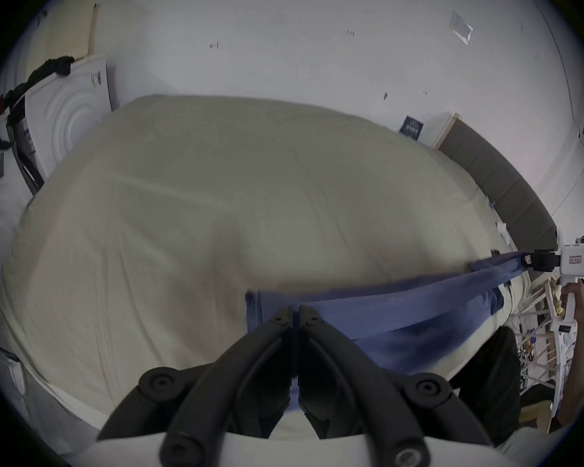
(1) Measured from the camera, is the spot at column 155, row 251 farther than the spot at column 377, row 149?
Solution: no
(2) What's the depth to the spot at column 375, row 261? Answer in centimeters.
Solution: about 30.6 centimetres
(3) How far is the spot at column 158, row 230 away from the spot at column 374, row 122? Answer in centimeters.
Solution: about 115.7 centimetres
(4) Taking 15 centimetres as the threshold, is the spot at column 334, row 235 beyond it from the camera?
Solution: yes
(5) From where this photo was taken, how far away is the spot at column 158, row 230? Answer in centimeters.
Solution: about 24.8 centimetres
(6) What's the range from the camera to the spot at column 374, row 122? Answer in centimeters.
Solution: about 92.0 centimetres
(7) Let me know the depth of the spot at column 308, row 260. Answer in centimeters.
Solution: about 27.9 centimetres
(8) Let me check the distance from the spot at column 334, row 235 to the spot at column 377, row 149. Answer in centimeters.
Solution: about 51.3 centimetres
